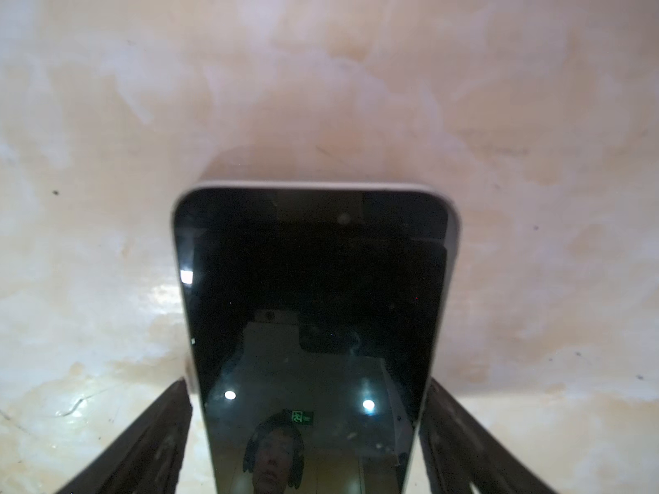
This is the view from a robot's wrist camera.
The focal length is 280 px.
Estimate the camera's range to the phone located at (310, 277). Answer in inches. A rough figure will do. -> 3 inches
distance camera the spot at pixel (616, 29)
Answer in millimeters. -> 66 millimeters
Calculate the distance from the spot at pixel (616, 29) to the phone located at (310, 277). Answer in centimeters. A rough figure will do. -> 9 centimeters
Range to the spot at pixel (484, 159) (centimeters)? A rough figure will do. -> 7 centimeters
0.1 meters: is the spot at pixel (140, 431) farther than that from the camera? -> no
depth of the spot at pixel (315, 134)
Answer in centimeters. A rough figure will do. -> 7 centimeters
